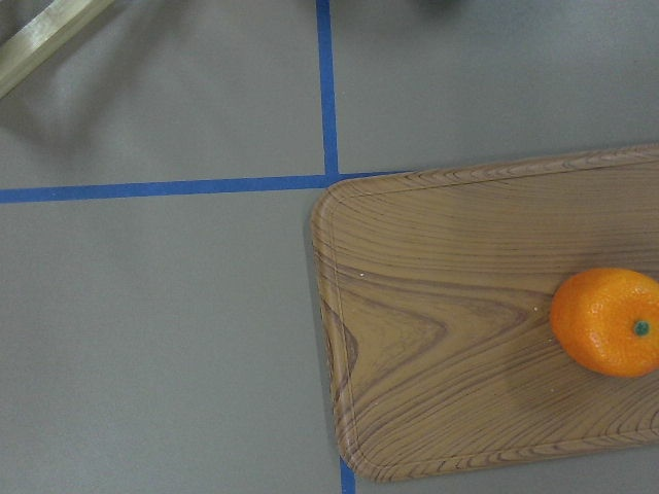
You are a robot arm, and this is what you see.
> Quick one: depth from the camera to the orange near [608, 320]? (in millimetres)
About 302 millimetres from the camera.
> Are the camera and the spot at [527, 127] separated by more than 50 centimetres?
Nope
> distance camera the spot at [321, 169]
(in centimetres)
35.7 centimetres or so.
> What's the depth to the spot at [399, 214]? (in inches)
Around 13.6 inches.
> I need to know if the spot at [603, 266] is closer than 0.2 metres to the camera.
Nope
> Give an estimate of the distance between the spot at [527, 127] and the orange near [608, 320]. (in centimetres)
~15.2 centimetres
